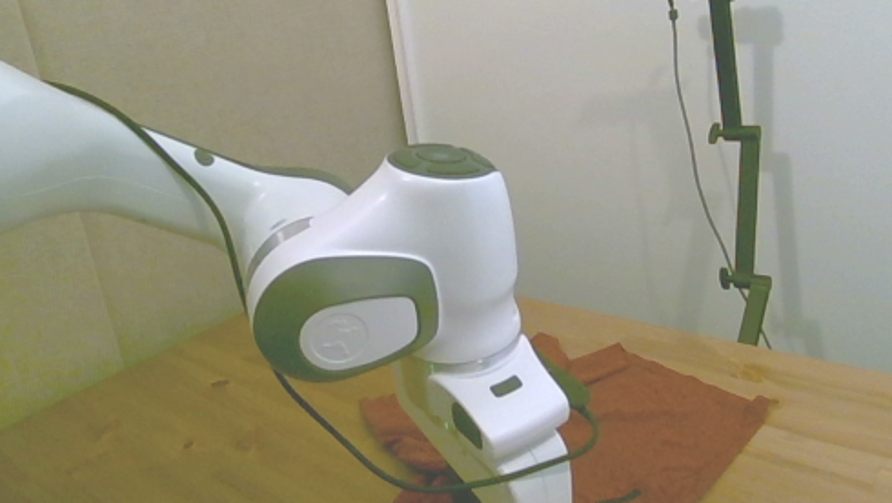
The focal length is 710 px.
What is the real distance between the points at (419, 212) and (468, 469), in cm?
20.8
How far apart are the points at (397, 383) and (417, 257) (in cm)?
21.3
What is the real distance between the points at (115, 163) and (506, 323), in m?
0.268
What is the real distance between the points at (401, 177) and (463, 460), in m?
0.224
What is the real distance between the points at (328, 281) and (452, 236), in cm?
7.9
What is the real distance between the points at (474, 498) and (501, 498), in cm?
7.0
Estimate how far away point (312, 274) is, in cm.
40.4
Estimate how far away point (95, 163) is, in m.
0.423
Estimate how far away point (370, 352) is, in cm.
42.0
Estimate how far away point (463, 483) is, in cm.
54.8
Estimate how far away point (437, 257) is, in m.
0.433
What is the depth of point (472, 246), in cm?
43.6
